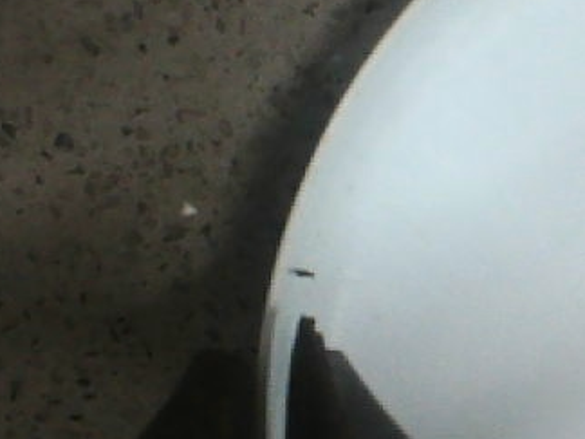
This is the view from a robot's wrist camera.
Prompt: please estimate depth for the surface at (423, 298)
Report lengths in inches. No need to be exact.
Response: 6

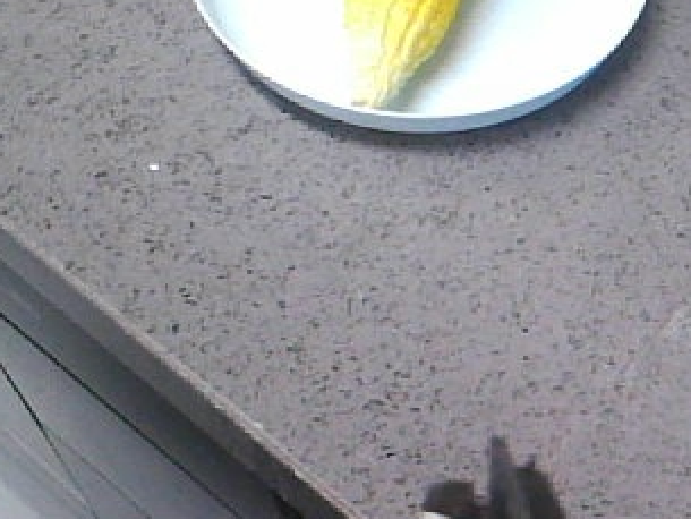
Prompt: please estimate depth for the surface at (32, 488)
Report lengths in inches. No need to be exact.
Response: 49

